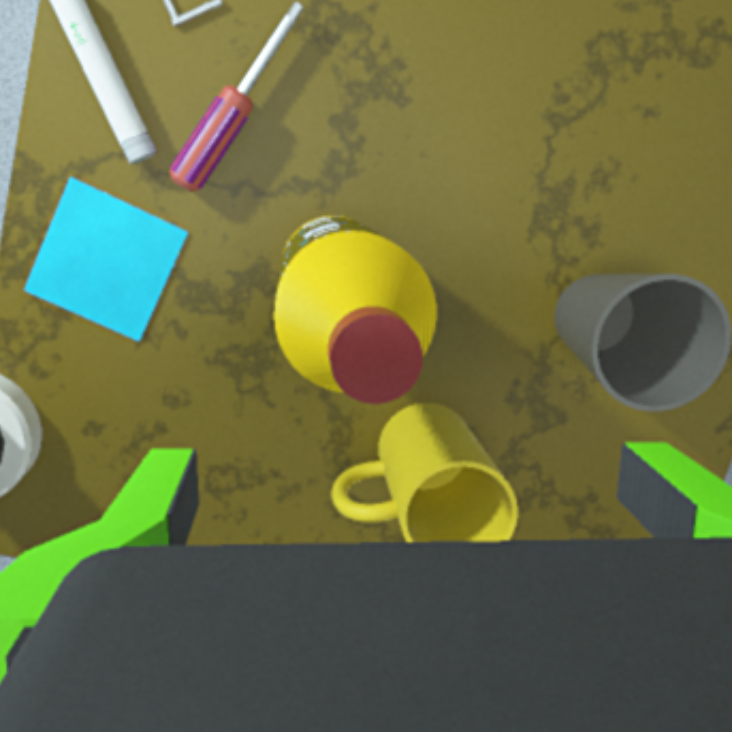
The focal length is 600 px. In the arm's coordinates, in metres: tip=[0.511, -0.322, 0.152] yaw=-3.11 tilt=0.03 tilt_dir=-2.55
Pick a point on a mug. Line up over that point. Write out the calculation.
Mug: at (447, 494)
Where the gripper would land: (374, 388)
Error right in the image ~ 0.078 m
Error up in the image ~ -0.148 m
Image right, in the arm's axes = (cos(yaw), sin(yaw)) = (cos(-3.11), sin(-3.11)) = (-1.000, -0.032)
Image up, in the arm's axes = (-sin(yaw), cos(yaw)) = (0.032, -1.000)
Move = error right * image right + error up * image up = 0.078 * (-1.000, -0.032) + (-0.148) * (0.032, -1.000) = (-0.083, 0.146) m
Goal = tip + move = (0.511, -0.322) + (-0.083, 0.146) = (0.428, -0.176) m
Length of the move = sqrt((-0.083)**2 + 0.146**2) = 0.168 m
Lined up before moving (within 0.02 m)? 0.168 >= 0.02, so no
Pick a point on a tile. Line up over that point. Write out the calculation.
Tile: at (105, 259)
Where the gripper would land: (374, 388)
Error right in the image ~ -0.149 m
Error up in the image ~ 0.017 m
Image right, in the arm's axes = (cos(yaw), sin(yaw)) = (cos(-3.11), sin(-3.11)) = (-1.000, -0.032)
Image up, in the arm's axes = (-sin(yaw), cos(yaw)) = (0.032, -1.000)
Move = error right * image right + error up * image up = -0.149 * (-1.000, -0.032) + 0.017 * (0.032, -1.000) = (0.150, -0.012) m
Goal = tip + move = (0.511, -0.322) + (0.150, -0.012) = (0.661, -0.334) m
Length of the move = sqrt(0.150**2 + (-0.012)**2) = 0.150 m
Lined up before moving (within 0.02 m)? 0.150 >= 0.02, so no
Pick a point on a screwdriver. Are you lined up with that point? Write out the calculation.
Screwdriver: at (225, 116)
Where the gripper would land: (374, 388)
Error right in the image ~ -0.066 m
Error up in the image ~ 0.104 m
Image right, in the arm's axes = (cos(yaw), sin(yaw)) = (cos(-3.11), sin(-3.11)) = (-1.000, -0.032)
Image up, in the arm's axes = (-sin(yaw), cos(yaw)) = (0.032, -1.000)
Move = error right * image right + error up * image up = -0.066 * (-1.000, -0.032) + 0.104 * (0.032, -1.000) = (0.069, -0.102) m
Goal = tip + move = (0.511, -0.322) + (0.069, -0.102) = (0.580, -0.424) m
Length of the move = sqrt(0.069**2 + (-0.102)**2) = 0.123 m
Lined up (within 0.02 m)? 0.123 >= 0.02, so no
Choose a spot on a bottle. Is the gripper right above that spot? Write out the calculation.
Bottle: at (342, 284)
Where the gripper would land: (374, 388)
Error right in the image ~ -0.007 m
Error up in the image ~ 0.027 m
Image right, in the arm's axes = (cos(yaw), sin(yaw)) = (cos(-3.11), sin(-3.11)) = (-1.000, -0.032)
Image up, in the arm's axes = (-sin(yaw), cos(yaw)) = (0.032, -1.000)
Move = error right * image right + error up * image up = -0.007 * (-1.000, -0.032) + 0.027 * (0.032, -1.000) = (0.008, -0.027) m
Goal = tip + move = (0.511, -0.322) + (0.008, -0.027) = (0.519, -0.349) m
Length of the move = sqrt(0.008**2 + (-0.027)**2) = 0.028 m
Lined up (within 0.02 m)? 0.028 >= 0.02, so no
